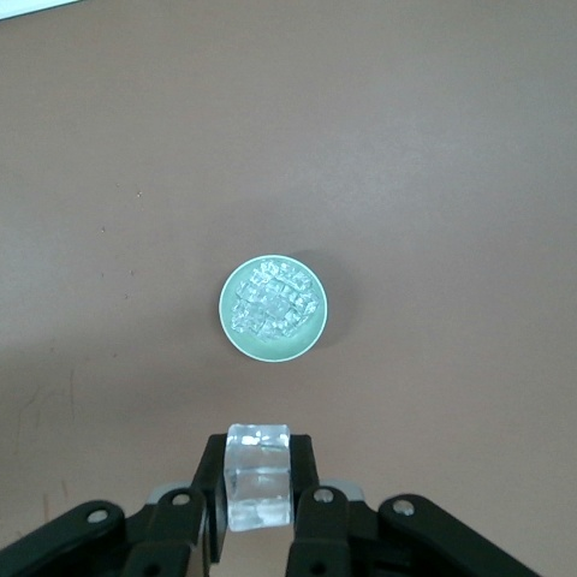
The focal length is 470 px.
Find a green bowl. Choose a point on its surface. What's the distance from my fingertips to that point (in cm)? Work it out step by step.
Where the fingertips would meet: at (260, 459), depth ≈ 16.4 cm
Green bowl: at (281, 349), depth ≈ 60.1 cm
Forward = object depth - fingertip depth = 60.1 - 16.4 = 43.7 cm
Right of the fingertips ≈ -0.1 cm
Down from the fingertips ≈ 1.6 cm
Straight-line distance = √(forward² + right² + down²) = √(43.7² + (-0.1)² + 1.6²) = 43.7 cm
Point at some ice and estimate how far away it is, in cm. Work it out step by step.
Pixel: (257, 457)
Opposite edges: (256, 425), (259, 527)
Size in pixels = √((259 - 256)² + (527 - 425)²) = 102 px
Real size ≈ 3.2 cm
Distance = focal length × real size / size in pixels = 470 × 3.2 / 102 = 14.7 cm
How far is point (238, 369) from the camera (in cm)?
64.4
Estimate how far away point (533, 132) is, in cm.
58.9
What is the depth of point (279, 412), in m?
0.65
